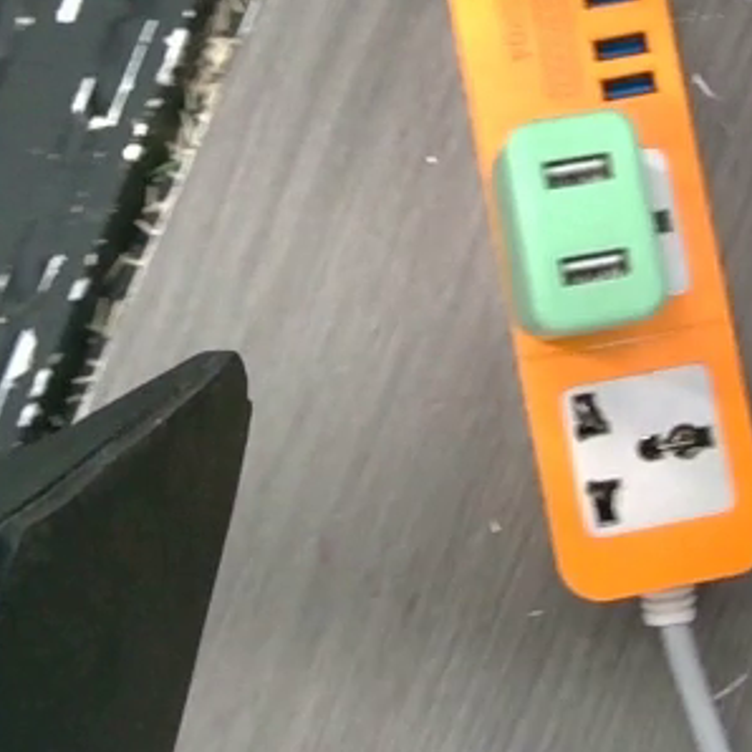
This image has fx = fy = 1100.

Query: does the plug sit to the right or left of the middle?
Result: Right.
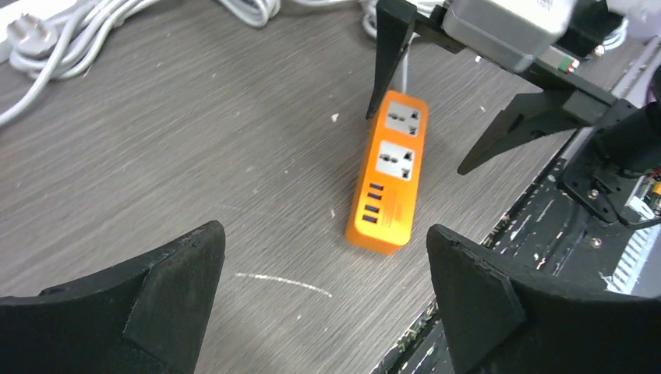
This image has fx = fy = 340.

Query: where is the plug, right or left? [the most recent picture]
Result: Left.
